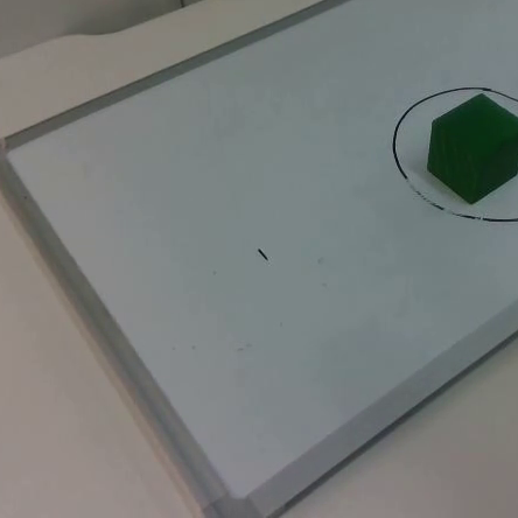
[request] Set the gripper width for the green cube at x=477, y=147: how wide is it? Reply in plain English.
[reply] Edge to edge, the green cube at x=477, y=147 spans 0.073 m.
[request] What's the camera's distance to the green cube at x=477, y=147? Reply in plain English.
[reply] In camera coordinates, the green cube at x=477, y=147 has a depth of 0.499 m.
